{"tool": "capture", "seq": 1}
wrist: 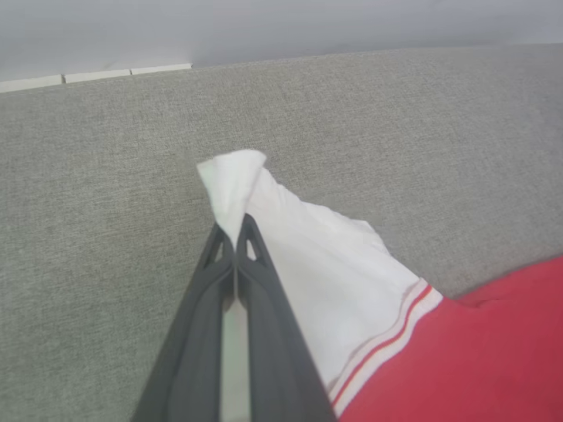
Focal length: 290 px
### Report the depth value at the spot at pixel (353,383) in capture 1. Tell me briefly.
Depth: 16.1 centimetres.

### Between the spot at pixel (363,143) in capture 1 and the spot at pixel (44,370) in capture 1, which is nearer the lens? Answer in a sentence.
The spot at pixel (44,370) in capture 1 is closer.

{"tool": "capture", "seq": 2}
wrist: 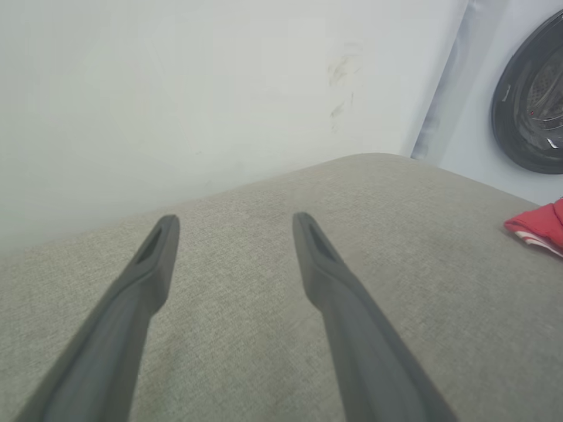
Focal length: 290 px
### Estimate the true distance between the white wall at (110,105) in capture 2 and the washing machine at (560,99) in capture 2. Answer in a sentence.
I'd say 109.0 centimetres.

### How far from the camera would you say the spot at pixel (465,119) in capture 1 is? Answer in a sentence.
It's 26.1 centimetres away.

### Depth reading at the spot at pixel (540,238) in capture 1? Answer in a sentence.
It's about 23.9 centimetres away.

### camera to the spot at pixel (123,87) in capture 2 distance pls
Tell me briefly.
Close to 36.4 centimetres.

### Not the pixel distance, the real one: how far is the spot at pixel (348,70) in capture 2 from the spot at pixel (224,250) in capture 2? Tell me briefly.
Roughly 59.0 centimetres.

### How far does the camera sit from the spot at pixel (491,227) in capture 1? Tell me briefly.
Depth: 22.9 centimetres.

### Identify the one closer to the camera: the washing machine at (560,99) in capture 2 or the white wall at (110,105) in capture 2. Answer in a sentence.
The nearer one is the white wall.

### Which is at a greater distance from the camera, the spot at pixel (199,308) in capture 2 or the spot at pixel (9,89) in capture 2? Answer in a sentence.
I think the spot at pixel (9,89) in capture 2.

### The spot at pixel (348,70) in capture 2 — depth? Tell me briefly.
Maybe 66.5 centimetres.

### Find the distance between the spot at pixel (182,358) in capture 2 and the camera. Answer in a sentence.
The spot at pixel (182,358) in capture 2 sits about 15.4 centimetres away.

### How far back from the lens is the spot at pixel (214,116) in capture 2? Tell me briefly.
Roughly 48.0 centimetres.

